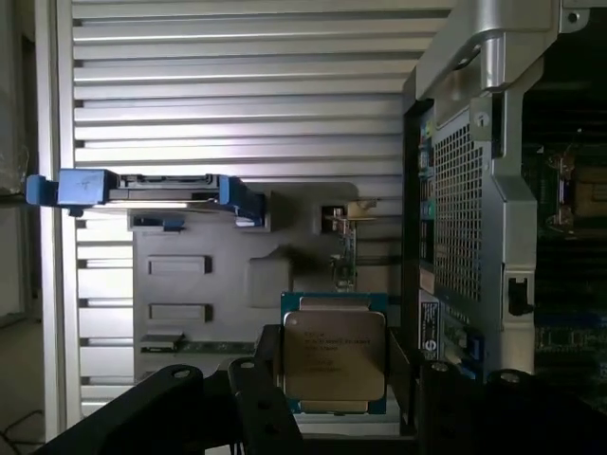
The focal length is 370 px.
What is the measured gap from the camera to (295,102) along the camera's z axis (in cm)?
36.2

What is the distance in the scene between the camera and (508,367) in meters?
0.19

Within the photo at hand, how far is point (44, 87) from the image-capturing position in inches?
14.49

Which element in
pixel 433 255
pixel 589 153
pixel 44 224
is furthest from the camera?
pixel 44 224

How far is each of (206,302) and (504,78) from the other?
11.75 inches

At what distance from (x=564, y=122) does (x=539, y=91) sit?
0.121 ft

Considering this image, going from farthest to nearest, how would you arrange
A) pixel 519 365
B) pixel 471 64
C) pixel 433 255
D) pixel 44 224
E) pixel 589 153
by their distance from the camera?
pixel 44 224 > pixel 589 153 > pixel 433 255 > pixel 471 64 > pixel 519 365

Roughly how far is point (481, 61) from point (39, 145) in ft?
1.30

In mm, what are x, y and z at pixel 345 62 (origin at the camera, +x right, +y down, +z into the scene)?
(42, -165, 360)

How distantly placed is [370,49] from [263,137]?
134mm

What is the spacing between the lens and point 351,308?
14.0 centimetres

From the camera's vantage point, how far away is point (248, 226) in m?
0.35

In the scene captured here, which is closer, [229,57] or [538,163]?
[538,163]

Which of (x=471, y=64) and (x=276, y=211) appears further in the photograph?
(x=276, y=211)

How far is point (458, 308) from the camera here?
0.25 metres

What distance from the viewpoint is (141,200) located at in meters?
0.21

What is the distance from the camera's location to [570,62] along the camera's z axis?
0.28 m

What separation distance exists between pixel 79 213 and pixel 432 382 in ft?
0.77

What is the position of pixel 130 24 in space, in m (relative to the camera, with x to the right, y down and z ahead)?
(-0.171, -0.207, 0.367)

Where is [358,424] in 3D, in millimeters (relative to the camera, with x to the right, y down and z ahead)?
(54, 185, 356)

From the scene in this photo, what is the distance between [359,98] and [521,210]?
0.705 ft

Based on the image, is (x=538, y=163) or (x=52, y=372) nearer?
(x=538, y=163)

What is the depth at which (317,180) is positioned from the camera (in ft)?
1.19
